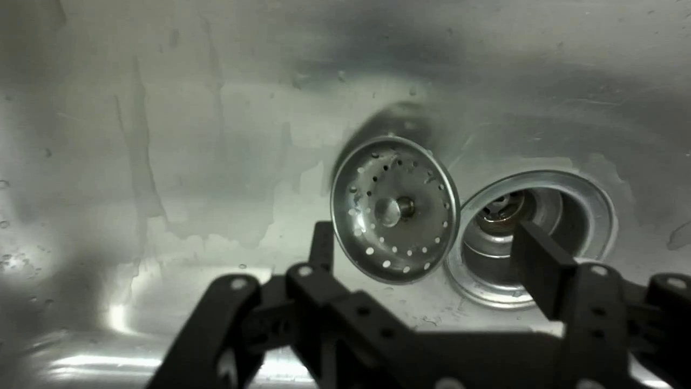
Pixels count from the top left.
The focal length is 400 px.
Now determine: the circular metal drain @ (x=394, y=198) or the sink drain @ (x=553, y=199), which is farther from the camera? -> sink drain
Tell me the width of the circular metal drain @ (x=394, y=198) in the real world. [centimetres] Digits only. -> 7.7
how far apart the circular metal drain @ (x=394, y=198) and the sink drain @ (x=553, y=199)
[centimetres] Digits only. -> 12.2
